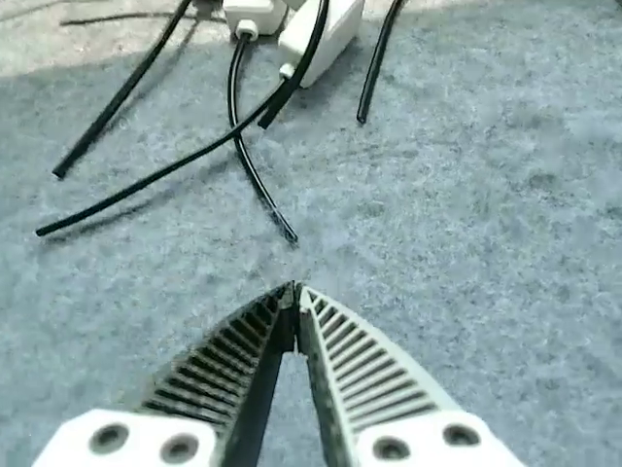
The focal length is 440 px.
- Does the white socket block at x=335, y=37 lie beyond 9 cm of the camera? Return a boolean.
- true
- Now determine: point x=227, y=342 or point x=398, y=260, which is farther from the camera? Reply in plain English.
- Point x=398, y=260.
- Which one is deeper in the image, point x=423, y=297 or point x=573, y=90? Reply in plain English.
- Point x=573, y=90 is further.
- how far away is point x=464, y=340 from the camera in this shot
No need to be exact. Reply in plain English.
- Roughly 16 cm from the viewpoint.
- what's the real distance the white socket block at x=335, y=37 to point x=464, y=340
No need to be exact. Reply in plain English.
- Somewhere around 15 cm.
